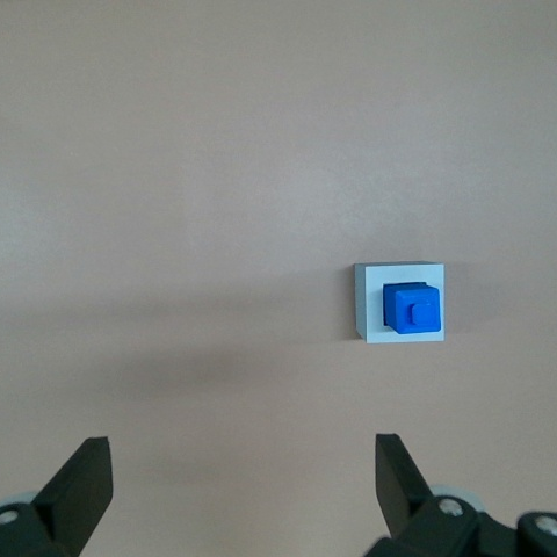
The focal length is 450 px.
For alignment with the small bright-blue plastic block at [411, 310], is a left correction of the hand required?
No
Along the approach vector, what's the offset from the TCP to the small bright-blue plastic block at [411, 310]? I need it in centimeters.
Approximately 30.4 cm
